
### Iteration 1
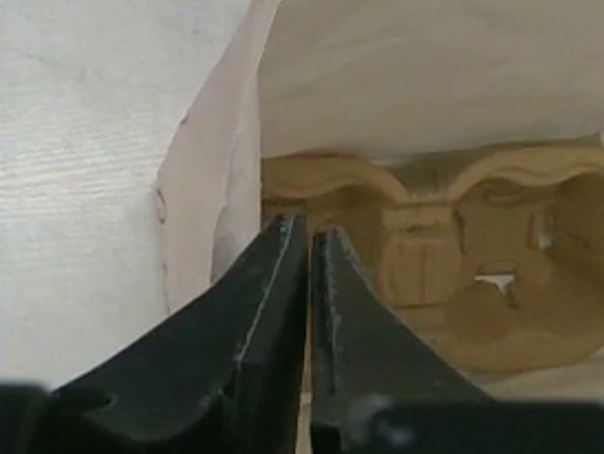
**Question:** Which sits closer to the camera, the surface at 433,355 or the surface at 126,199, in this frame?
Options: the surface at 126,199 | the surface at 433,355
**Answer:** the surface at 433,355

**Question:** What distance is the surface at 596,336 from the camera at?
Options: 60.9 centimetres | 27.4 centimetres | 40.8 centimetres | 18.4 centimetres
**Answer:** 40.8 centimetres


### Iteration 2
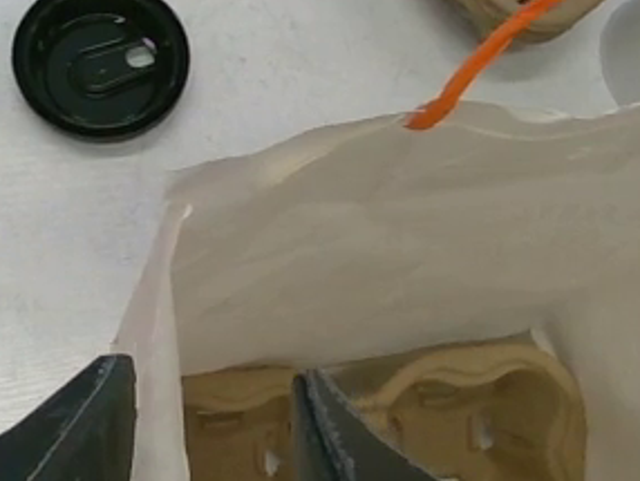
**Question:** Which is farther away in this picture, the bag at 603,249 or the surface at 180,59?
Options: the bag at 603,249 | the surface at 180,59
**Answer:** the surface at 180,59

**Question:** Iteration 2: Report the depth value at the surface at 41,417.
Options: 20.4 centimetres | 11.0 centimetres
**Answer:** 11.0 centimetres

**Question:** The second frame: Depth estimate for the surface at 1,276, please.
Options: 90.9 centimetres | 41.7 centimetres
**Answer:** 41.7 centimetres

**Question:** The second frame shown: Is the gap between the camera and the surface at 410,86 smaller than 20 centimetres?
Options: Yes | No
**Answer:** No

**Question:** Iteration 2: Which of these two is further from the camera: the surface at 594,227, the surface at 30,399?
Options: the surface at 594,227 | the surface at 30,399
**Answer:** the surface at 30,399

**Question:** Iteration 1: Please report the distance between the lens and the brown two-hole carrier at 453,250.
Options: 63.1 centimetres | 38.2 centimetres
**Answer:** 38.2 centimetres

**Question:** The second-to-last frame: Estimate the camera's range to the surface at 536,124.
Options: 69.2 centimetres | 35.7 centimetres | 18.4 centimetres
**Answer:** 35.7 centimetres

